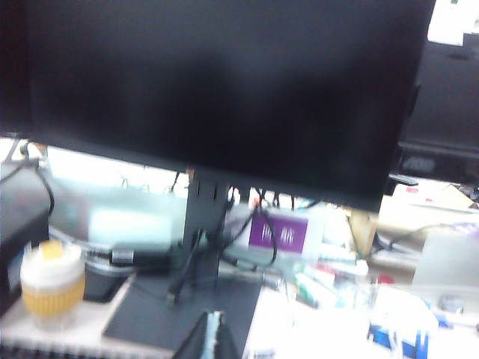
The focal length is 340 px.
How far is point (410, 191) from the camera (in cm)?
94.7
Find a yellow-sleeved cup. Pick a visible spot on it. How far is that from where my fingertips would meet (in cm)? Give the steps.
Where the fingertips would meet: pixel (212, 316), depth ≈ 9.5 cm
Yellow-sleeved cup: pixel (52, 285), depth ≈ 49.2 cm
Ahead = object depth - fingertip depth = 49.2 - 9.5 = 39.7 cm
Right of the fingertips ≈ -27.0 cm
Down from the fingertips ≈ 11.3 cm
Distance = sqrt(ahead^2 + right^2 + down^2) = sqrt(39.7^2 + (-27.0)^2 + 11.3^2) = 49.3 cm
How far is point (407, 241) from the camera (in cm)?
74.5
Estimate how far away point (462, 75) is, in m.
0.732
